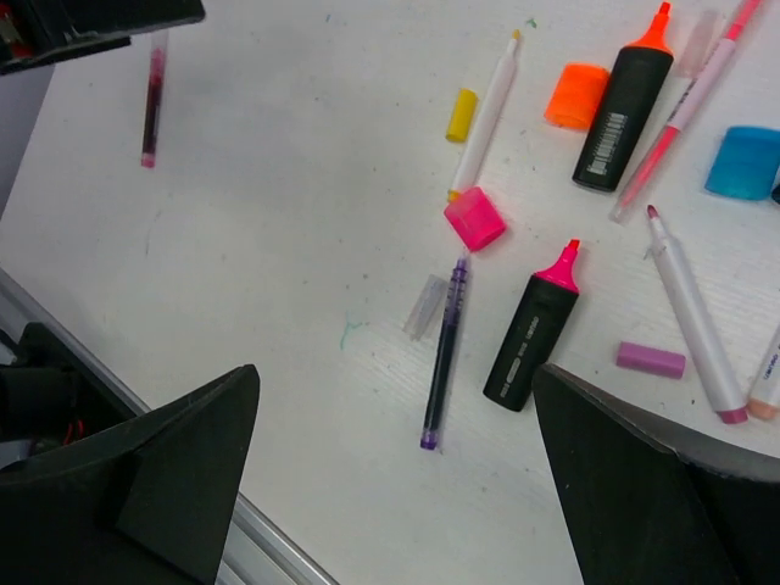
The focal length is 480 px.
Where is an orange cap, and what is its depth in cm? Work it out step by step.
Location: (573, 106)
Edge pixels: (557, 86), (598, 104)
Apparent size = sqrt((598 - 557)^2 + (104 - 86)^2) = 45 px
True size ≈ 2.5 cm
Depth = focal length * true size / apparent size = 480 * 2.5 / 45 = 26.7 cm
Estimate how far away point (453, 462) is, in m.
0.284
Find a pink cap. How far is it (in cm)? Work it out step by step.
Location: (472, 213)
Edge pixels: (459, 196), (491, 241)
Apparent size = sqrt((491 - 459)^2 + (241 - 196)^2) = 55 px
True size ≈ 3.3 cm
Depth = focal length * true size / apparent size = 480 * 3.3 / 55 = 28.8 cm
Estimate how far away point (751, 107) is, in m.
0.235
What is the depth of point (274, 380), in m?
0.350
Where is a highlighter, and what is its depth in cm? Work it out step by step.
Location: (551, 293)
Edge pixels: (498, 404), (576, 240)
Apparent size = sqrt((576 - 498)^2 + (404 - 240)^2) = 182 px
True size ≈ 9.8 cm
Depth = focal length * true size / apparent size = 480 * 9.8 / 182 = 25.8 cm
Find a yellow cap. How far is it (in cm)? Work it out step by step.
Location: (467, 98)
Edge pixels: (454, 142), (470, 90)
Apparent size = sqrt((470 - 454)^2 + (142 - 90)^2) = 54 px
True size ≈ 3.3 cm
Depth = focal length * true size / apparent size = 480 * 3.3 / 54 = 29.3 cm
